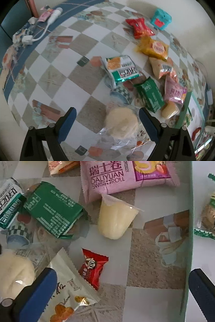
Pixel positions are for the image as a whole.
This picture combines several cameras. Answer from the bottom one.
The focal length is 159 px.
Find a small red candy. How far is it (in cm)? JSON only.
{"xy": [92, 268], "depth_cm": 14.7}
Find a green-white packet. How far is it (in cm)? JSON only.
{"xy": [5, 206], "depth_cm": 16.4}
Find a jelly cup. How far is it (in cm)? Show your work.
Pixel: (115, 219)
Edges: (104, 236), (122, 200)
Span in the image = sqrt((122 - 104)^2 + (236 - 200)^2) = 40 px
Physical span ≈ 3.8 cm
Depth = focal length * physical span / span in the image = 159 * 3.8 / 40 = 15.1 cm
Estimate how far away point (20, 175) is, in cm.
20.8
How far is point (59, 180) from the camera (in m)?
0.20
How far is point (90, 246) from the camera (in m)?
0.17
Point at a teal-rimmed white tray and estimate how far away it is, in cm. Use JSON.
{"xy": [192, 221], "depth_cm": 13.7}
